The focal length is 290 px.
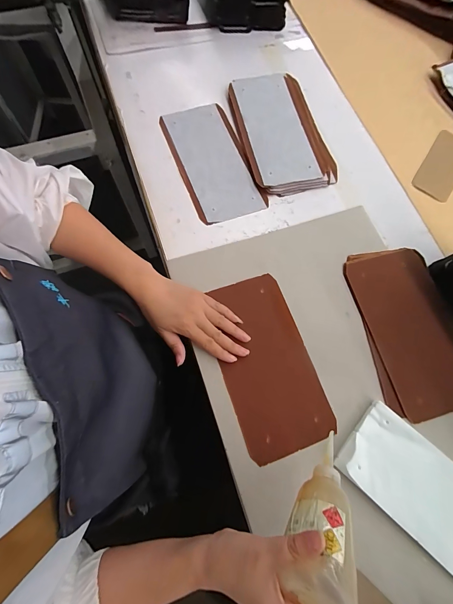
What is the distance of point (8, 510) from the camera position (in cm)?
20.0

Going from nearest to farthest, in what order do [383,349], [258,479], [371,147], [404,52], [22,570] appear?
[22,570] < [258,479] < [383,349] < [371,147] < [404,52]

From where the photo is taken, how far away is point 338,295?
46.8 cm

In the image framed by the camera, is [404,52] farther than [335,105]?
Yes

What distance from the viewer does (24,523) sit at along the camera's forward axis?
20.3 centimetres

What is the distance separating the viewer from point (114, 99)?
0.542 meters

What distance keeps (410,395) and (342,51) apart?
0.780 metres

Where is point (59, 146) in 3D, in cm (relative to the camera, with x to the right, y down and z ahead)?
(-38.3, -35.6, 66.5)

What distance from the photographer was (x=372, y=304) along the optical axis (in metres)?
0.459

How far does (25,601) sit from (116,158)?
79.0cm

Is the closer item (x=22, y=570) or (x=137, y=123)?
(x=22, y=570)

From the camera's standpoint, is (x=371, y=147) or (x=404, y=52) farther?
(x=404, y=52)

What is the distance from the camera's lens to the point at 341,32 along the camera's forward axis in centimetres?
69.7

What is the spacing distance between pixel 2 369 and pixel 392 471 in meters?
0.449

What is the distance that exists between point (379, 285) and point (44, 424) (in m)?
0.471

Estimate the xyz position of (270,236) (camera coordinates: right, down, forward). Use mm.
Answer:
(75, -112, 492)

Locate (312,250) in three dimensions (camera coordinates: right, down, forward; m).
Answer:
(0.144, -0.087, 0.485)

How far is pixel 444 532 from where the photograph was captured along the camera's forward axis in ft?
1.171

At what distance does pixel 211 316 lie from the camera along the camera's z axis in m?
0.424

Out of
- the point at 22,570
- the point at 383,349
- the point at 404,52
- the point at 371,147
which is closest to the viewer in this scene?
the point at 22,570

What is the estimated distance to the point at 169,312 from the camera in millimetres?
400

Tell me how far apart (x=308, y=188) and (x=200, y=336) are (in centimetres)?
33.4

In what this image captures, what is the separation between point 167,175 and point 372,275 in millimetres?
386
